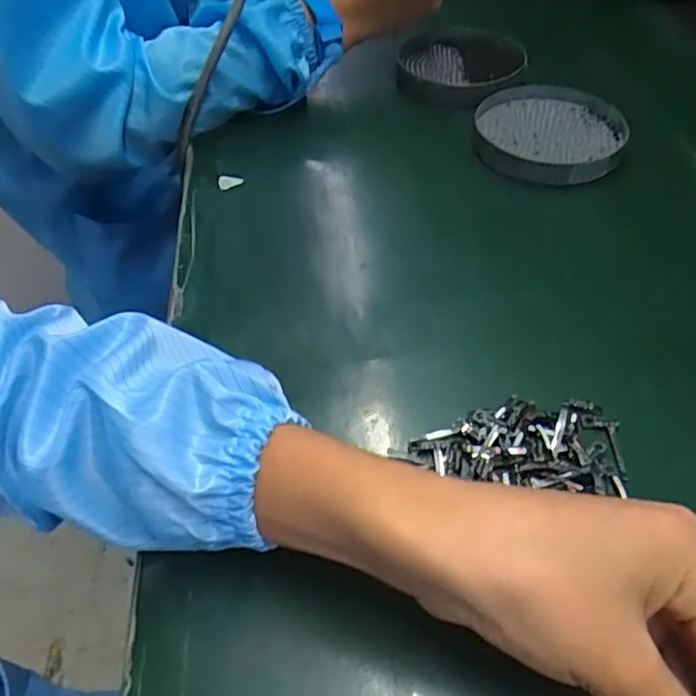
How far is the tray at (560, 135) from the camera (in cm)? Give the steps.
Endpoints: (473, 123), (628, 140)
Actual size ≈ 12.4 cm
Size in pixels = sqrt((628 - 473)^2 + (140 - 123)^2) = 156 px
Focal length ≈ 630 px
Depth = focal length * actual size / size in pixels = 630 * 12.4 / 156 = 50.1 cm
